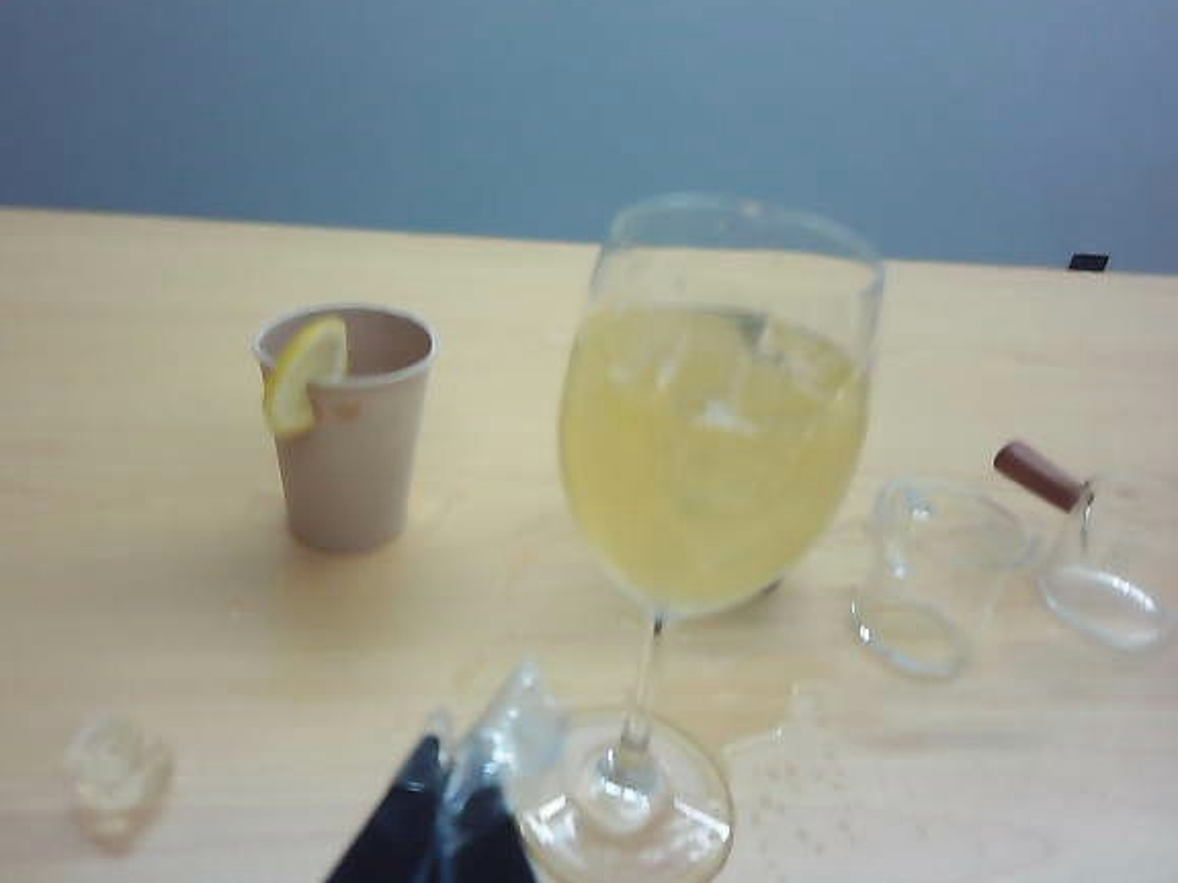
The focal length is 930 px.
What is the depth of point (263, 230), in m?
0.754
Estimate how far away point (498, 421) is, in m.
0.530
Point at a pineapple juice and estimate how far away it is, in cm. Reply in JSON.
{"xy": [695, 464], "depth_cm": 21.3}
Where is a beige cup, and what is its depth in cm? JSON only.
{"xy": [353, 431], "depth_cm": 37.3}
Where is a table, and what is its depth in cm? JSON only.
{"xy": [50, 423], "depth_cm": 48.1}
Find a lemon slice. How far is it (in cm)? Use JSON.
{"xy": [302, 371], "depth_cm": 34.8}
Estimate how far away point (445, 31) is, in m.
1.705
